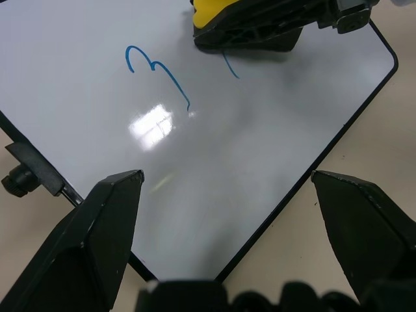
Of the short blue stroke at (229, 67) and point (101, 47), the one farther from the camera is the short blue stroke at (229, 67).
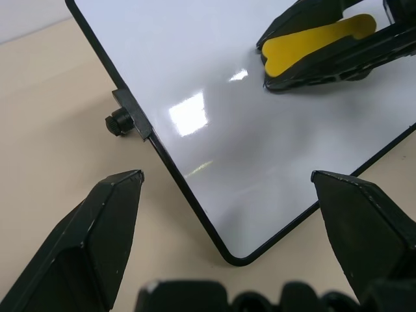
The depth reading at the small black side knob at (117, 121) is 13.9 centimeters.
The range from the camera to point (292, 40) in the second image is 15.6 centimeters.
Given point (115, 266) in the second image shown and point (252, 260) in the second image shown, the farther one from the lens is point (252, 260) in the second image shown.
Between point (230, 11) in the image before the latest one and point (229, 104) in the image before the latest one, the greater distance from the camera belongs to point (229, 104) in the image before the latest one.
